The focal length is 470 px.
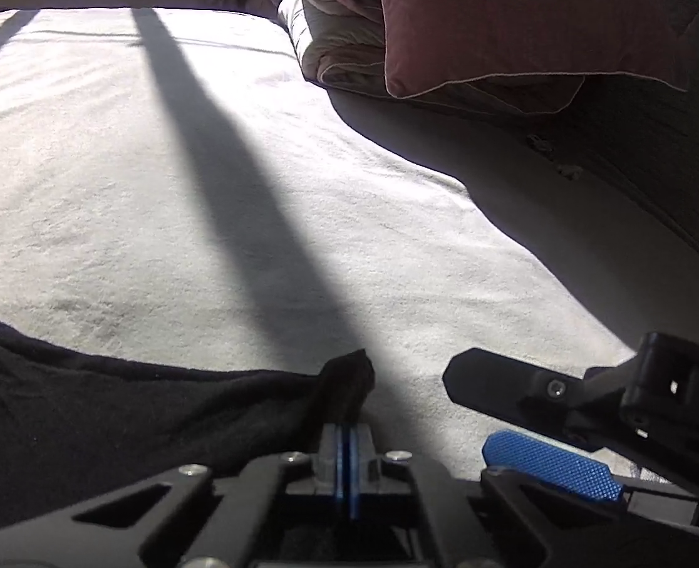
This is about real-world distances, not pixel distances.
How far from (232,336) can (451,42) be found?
44.3 centimetres

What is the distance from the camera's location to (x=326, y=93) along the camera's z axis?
0.594 meters

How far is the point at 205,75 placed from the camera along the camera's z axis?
536mm

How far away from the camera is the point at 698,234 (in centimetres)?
54.8

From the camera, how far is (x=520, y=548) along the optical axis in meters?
0.068

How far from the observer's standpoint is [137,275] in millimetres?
227

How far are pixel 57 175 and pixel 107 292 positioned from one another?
5.39 inches

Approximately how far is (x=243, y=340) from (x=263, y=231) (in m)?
0.096

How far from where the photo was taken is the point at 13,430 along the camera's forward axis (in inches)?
5.37

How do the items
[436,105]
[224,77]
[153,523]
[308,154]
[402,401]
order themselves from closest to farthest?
1. [153,523]
2. [402,401]
3. [308,154]
4. [224,77]
5. [436,105]

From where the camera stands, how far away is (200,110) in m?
0.429

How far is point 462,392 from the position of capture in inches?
5.29

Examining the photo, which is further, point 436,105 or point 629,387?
point 436,105

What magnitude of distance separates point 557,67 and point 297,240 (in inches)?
16.14

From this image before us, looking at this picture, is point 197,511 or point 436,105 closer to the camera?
point 197,511

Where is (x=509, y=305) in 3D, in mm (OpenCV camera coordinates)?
(107, 13, 302)

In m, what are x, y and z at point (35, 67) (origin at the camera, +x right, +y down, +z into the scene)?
(-0.398, -0.289, 0.454)
